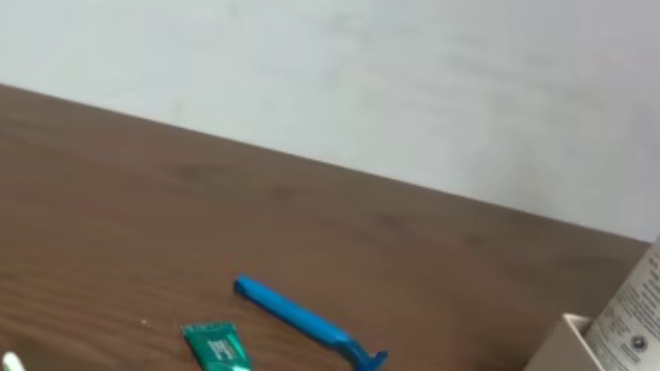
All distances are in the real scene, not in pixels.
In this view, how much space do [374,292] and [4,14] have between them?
448 millimetres

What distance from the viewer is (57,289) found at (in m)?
0.33

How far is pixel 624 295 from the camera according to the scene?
29.4 centimetres

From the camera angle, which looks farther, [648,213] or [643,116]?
[648,213]

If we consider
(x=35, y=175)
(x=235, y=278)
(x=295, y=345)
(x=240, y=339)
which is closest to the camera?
(x=240, y=339)

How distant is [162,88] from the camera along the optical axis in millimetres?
581

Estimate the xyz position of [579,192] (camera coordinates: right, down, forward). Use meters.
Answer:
(0.280, 0.010, 0.677)

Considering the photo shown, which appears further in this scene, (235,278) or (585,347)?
(235,278)

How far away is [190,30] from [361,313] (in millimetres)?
328

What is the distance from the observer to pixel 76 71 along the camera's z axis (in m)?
0.56

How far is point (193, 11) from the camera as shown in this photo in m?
0.55

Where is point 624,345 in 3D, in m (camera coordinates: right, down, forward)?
(0.139, 0.077, 0.280)

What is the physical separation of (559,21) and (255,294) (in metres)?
0.41

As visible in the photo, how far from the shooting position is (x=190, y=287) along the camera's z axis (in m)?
0.37

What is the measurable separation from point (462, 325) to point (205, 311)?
0.665 ft

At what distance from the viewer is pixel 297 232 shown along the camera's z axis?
1.595ft

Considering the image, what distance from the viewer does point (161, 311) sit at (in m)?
0.34

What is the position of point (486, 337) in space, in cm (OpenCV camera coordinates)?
(11.8, 11.6, 43.7)

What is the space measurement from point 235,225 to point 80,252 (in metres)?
0.13

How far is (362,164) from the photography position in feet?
2.10

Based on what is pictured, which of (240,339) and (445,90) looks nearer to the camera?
(240,339)

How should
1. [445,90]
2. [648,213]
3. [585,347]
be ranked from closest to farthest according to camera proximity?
[585,347] → [445,90] → [648,213]

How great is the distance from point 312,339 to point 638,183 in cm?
48.1
